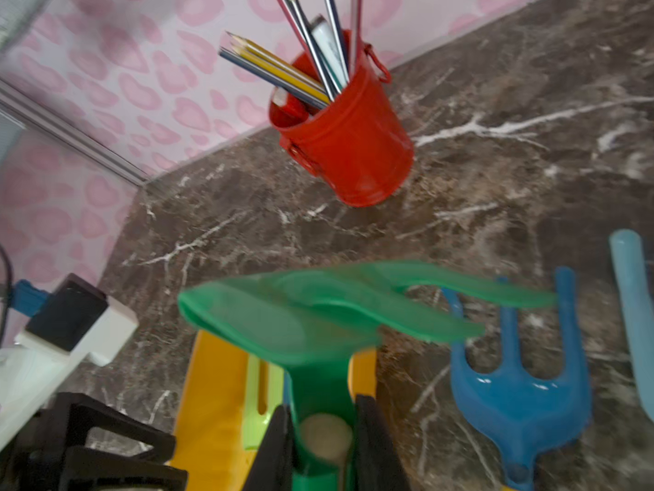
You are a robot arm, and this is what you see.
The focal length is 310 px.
Prompt: How far is the point at (255, 422) from where the picture was taken?
Options: 174 mm | 275 mm
Response: 275 mm

Prompt: Between the point at (153, 168) and the point at (437, 439), what's closest to the camera?
Options: the point at (437, 439) | the point at (153, 168)
Response: the point at (437, 439)

Prompt: Taking the point at (570, 287) as the closer one, how much farther is the point at (280, 225)?
Options: 341 mm | 105 mm | 189 mm
Response: 189 mm

Prompt: Tell me how far into the scene the point at (256, 165) sits, measured from the camera.
Options: 871 mm | 256 mm | 472 mm | 1605 mm
Response: 472 mm

